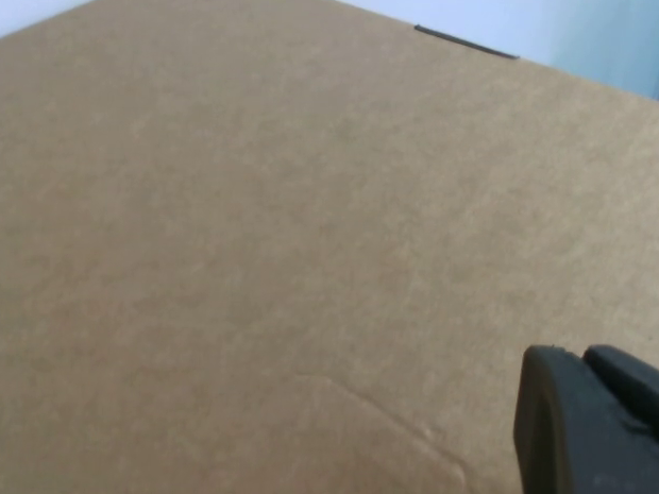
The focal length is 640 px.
Depth reading at the spot at pixel (x=18, y=141)? Use a full sentence.
Answer:
The spot at pixel (x=18, y=141) appears at a camera distance of 24.1 centimetres.
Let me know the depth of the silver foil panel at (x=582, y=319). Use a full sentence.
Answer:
I can't tell, because I don't see any silver foil panel.
What's the range from the camera to the plain cardboard panel at (x=255, y=230)? Use a full sentence.
Answer:
In camera coordinates, the plain cardboard panel at (x=255, y=230) has a depth of 20.2 centimetres.
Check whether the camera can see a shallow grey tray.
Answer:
No
